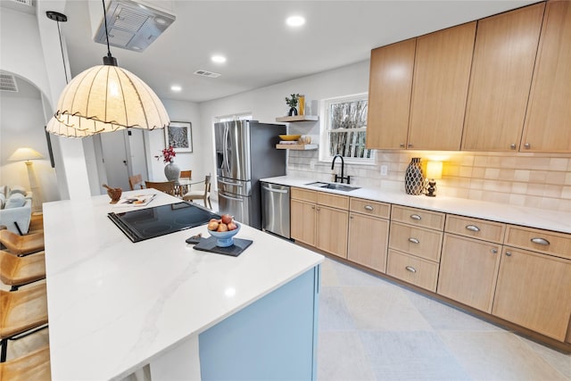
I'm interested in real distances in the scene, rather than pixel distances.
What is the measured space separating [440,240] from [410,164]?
87cm

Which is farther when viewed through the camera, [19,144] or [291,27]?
[19,144]

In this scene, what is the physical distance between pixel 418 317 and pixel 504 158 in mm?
1626

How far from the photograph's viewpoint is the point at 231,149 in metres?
3.87

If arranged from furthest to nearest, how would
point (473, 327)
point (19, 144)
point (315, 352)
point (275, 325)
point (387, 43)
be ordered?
1. point (19, 144)
2. point (387, 43)
3. point (473, 327)
4. point (315, 352)
5. point (275, 325)

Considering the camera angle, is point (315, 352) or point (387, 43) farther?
point (387, 43)

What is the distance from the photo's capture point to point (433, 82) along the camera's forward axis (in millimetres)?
2332

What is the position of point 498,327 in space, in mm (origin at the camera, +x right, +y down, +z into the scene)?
(1733, 1112, 2018)

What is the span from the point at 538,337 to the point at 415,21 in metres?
2.68

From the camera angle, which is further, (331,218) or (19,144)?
(19,144)

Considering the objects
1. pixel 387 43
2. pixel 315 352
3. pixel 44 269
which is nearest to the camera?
pixel 315 352

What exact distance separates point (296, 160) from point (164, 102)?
3.72 meters

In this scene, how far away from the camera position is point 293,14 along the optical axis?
6.56 feet

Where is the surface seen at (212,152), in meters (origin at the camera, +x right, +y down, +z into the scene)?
(-1.81, -0.95, 6.16)

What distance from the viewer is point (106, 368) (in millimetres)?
650

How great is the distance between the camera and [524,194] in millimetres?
2199

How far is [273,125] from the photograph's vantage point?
3908 millimetres

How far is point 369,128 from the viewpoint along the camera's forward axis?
283cm

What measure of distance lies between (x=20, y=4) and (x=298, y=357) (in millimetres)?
3504

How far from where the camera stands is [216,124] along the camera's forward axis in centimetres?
415

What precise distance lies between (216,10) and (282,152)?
238cm

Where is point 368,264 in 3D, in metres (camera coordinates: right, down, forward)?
(0.92, 0.82, 2.75)

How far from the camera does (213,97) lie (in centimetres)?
557
